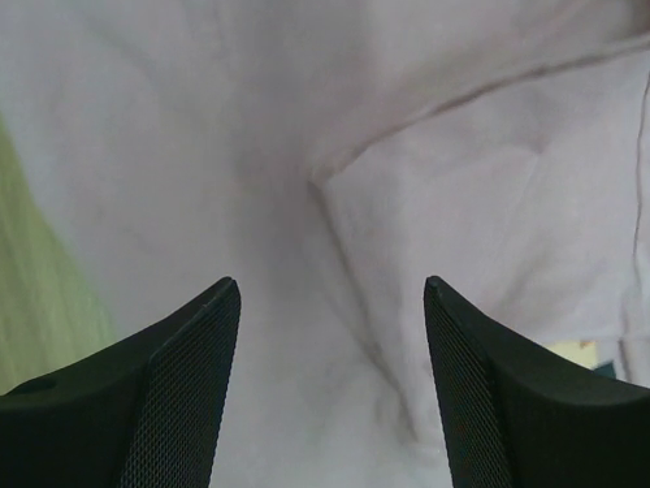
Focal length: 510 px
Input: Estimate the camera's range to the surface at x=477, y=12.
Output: Around 18.2 centimeters.
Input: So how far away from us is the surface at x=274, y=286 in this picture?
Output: It's about 20.7 centimeters away.
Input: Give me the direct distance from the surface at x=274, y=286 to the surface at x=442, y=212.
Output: Around 7.3 centimeters.
